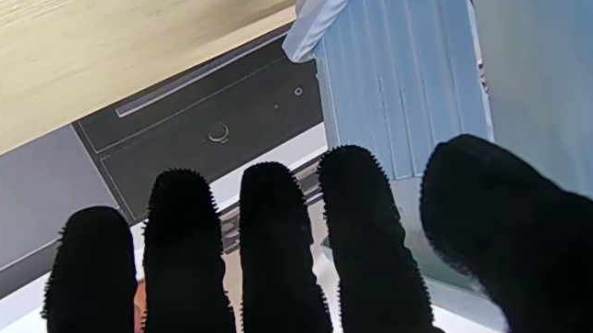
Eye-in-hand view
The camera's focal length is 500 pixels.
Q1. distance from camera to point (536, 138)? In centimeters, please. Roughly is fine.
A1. 15 cm

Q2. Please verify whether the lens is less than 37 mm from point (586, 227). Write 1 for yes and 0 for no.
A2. 0

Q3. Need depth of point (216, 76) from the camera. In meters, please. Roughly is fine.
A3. 0.54 m

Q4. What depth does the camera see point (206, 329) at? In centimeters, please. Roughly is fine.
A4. 10 cm

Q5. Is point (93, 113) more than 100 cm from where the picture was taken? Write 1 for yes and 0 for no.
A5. 0

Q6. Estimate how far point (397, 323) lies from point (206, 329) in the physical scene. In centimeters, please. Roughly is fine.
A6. 4 cm

